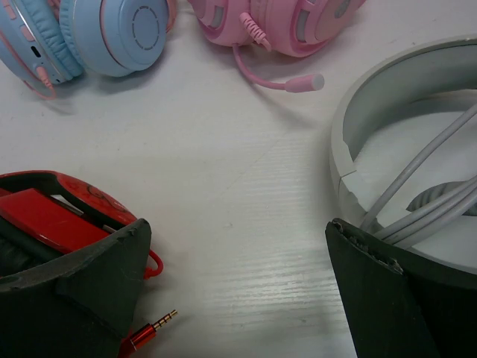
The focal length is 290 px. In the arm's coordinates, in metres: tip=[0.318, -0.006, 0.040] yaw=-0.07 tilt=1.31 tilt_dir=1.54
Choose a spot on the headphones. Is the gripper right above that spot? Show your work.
Headphones: pixel (52, 39)
Going straight down, the gripper lands at: (248, 251)
Offset right in the picture ≈ -0.151 m
Offset up in the picture ≈ 0.162 m
Picture right, in the arm's axes = (cos(yaw), sin(yaw)) = (cos(-0.07), sin(-0.07)) = (0.998, -0.070)
Picture up, in the arm's axes = (-sin(yaw), cos(yaw)) = (0.070, 0.998)
Move = offset right × picture right + offset up × picture up = -0.151 × (0.998, -0.070) + 0.162 × (0.070, 0.998) = (-0.139, 0.172) m
Goal = tip + move = (0.318, -0.006) + (-0.139, 0.172) = (0.179, 0.166) m
Length of the move = √((-0.139)² + 0.172²) = 0.221 m
Lined up (within 0.02 m)? 0.221 ≥ 0.02, so no
